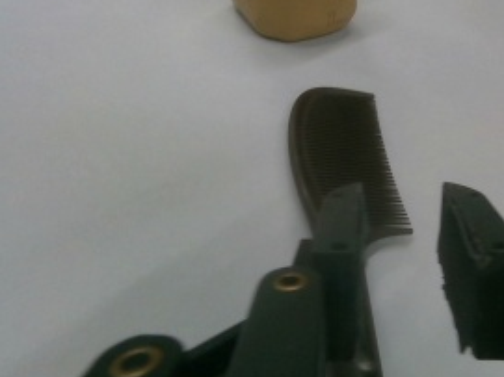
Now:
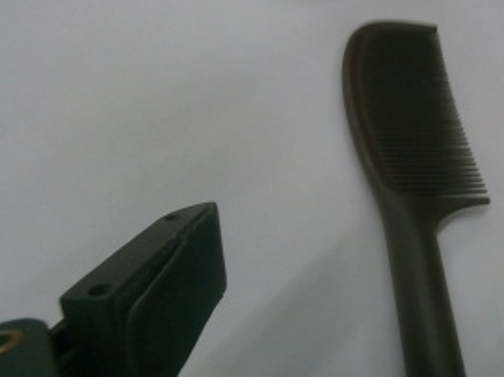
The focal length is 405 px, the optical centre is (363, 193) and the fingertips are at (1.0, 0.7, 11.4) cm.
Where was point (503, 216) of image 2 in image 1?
[425, 246]
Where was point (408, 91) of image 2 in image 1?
[345, 142]
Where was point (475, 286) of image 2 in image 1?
[399, 306]
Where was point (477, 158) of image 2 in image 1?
[403, 198]
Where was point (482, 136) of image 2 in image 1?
[410, 182]
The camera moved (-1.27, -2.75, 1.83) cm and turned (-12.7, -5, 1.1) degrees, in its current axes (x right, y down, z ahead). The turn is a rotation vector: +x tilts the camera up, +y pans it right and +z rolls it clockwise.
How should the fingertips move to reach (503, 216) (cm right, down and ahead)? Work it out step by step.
Same point in image 1: (425, 246)
Lens distortion: small
Without the rotation = (425, 246) rotated by (12.7, 5, -1.1) degrees = (462, 154)
Shift in y = 154 - 216 = -62 px
Pixels from centre = 154 - 193 = -39 px
Depth = (focal length * move down - pixels from centre * move ahead) / shift = (405 * (-2.75) - (-39) * 1.83) / (-62) = (-1113.75 - (-71.37)) / (-62) = -1042.38 / (-62) = 16.8 cm
Right of the camera = (x - centre x) * depth / focal length = (503 - 363) * 16.8 / 405 = 5.8 cm
Down from the camera = (y - centre y) * depth / focal length = (216 - 193) * 16.8 / 405 = 1.0 cm
Offset = (right, down, depth) - fingertips = (5.8, 1.0, 16.8) - (1.0, 0.7, 11.4) = (4.8, 0.3, 5.4) cm
Between the fingers? no
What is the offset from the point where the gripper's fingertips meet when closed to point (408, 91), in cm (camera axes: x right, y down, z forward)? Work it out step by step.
Same point in image 1: (345, 142)
Lens distortion: small
Without the rotation = (345, 142) rotated by (12.7, 5, -1.1) degrees = (379, 47)
Shift in y = 47 - 91 = -44 px
Pixels from centre = 47 - 193 = -146 px
Depth = (focal length * move down - pixels from centre * move ahead) / shift = (405 * (-2.75) - (-146) * 1.83) / (-44) = (-1113.75 - (-267.18)) / (-44) = -846.57 / (-44) = 19.2 cm
Right of the camera = (x - centre x) * depth / focal length = (408 - 363) * 19.2 / 405 = 2.1 cm
Down from the camera = (y - centre y) * depth / focal length = (91 - 193) * 19.2 / 405 = -4.8 cm
Offset = (right, down, depth) - fingertips = (2.1, -4.8, 19.2) - (1.0, 0.7, 11.4) = (1.1, -5.5, 7.8) cm
Between the fingers? no
